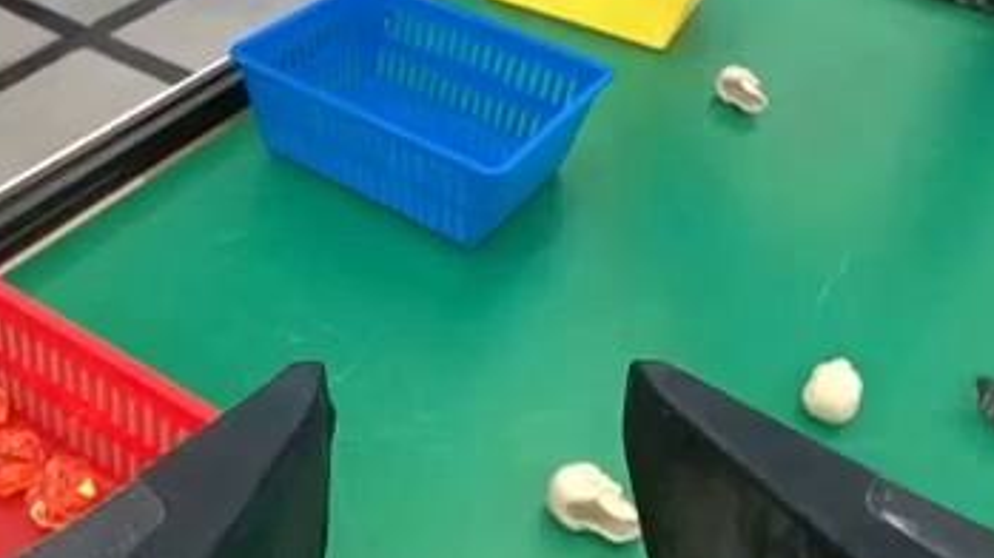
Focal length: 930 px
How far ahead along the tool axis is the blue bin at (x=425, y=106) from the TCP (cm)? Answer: 41.6 centimetres.
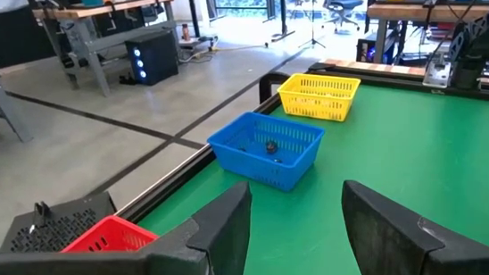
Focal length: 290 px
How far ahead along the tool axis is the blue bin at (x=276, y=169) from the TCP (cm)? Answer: 27.6 centimetres.
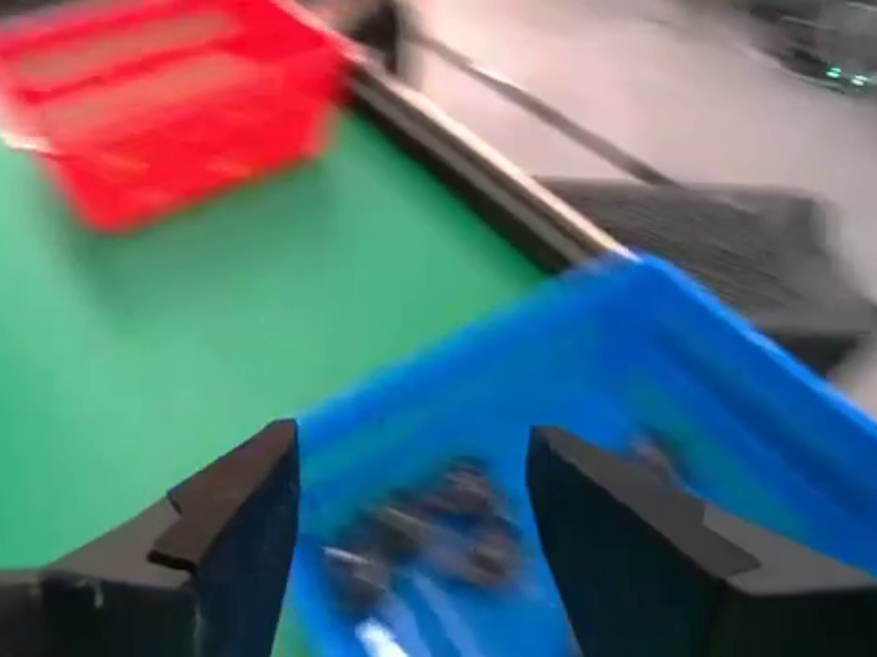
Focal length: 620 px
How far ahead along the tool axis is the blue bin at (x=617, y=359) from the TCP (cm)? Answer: 11.0 centimetres.
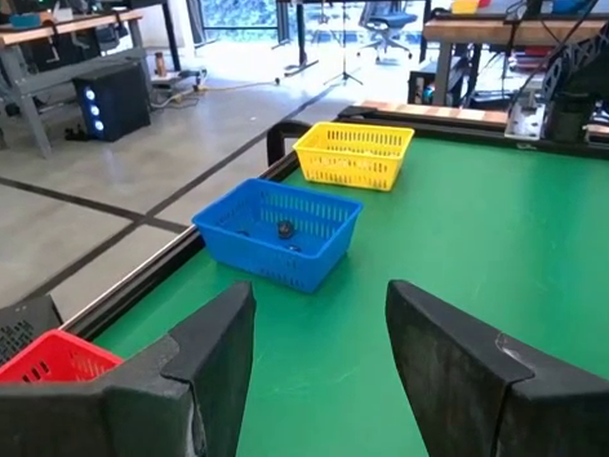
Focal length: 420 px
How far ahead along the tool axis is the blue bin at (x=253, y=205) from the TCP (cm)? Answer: 42.8 centimetres.
